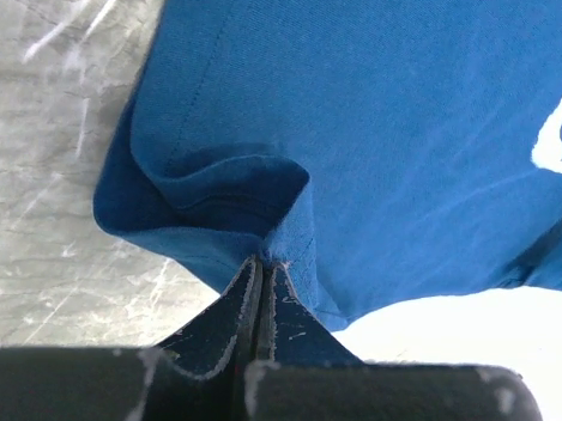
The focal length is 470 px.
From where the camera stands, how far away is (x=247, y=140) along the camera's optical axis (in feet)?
0.587

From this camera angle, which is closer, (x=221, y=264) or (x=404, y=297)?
(x=221, y=264)

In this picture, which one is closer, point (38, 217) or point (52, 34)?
point (52, 34)

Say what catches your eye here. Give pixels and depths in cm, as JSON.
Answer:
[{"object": "cloth", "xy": [384, 104], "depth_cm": 20.4}]

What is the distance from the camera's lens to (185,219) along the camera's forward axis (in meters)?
0.183

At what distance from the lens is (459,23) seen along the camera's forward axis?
201mm

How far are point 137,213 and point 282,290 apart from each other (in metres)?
0.080

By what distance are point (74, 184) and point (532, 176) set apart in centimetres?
30.8

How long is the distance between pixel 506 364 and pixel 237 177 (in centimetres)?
67.7

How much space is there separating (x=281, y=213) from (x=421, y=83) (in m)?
0.086

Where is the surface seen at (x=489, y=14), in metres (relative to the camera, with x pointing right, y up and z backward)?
(0.094, 0.088, -0.209)

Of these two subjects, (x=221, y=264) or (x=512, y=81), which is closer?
(x=221, y=264)

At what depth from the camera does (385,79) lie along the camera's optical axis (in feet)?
0.642

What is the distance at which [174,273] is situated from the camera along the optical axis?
0.206m

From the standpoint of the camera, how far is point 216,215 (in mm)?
186

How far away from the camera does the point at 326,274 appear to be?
0.881ft

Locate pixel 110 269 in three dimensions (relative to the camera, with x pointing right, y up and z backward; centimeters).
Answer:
(-6.7, -2.4, -18.6)

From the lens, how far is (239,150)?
0.589ft
